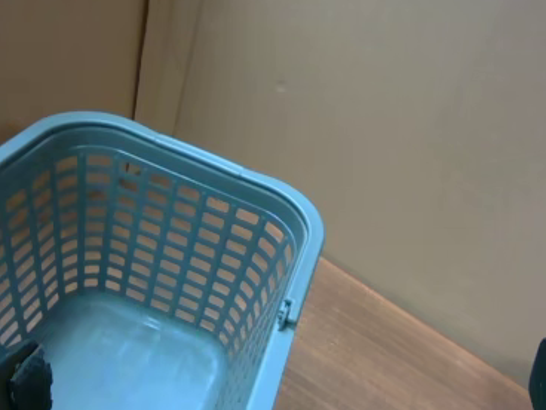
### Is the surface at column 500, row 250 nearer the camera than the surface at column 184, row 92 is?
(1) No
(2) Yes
2

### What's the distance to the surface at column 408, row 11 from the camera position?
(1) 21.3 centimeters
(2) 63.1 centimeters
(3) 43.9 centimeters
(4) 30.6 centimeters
2

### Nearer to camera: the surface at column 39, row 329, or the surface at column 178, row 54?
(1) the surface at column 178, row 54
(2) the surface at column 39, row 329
2

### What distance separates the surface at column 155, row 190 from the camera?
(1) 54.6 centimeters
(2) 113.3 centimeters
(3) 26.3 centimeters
1

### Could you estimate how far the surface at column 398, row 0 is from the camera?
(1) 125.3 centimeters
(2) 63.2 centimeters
2

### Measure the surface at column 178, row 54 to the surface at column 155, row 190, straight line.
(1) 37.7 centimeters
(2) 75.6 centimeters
1

